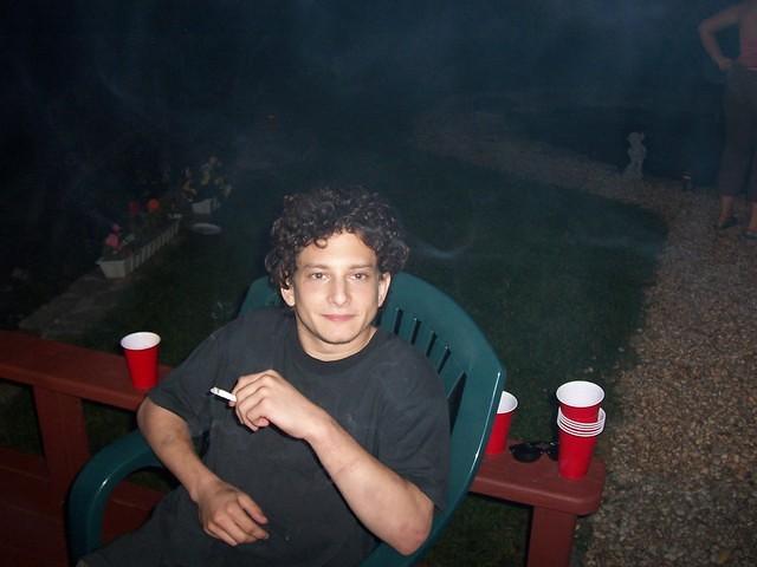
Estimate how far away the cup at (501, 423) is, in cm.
180.2
